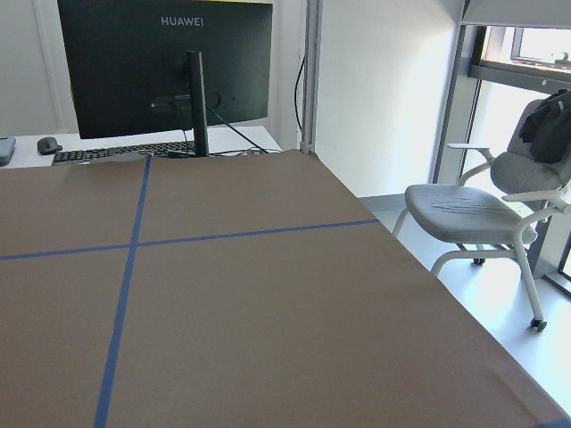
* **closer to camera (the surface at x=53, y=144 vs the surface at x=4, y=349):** the surface at x=4, y=349
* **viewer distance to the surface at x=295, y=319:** 48 cm
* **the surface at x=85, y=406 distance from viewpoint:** 37 cm
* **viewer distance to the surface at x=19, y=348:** 43 cm
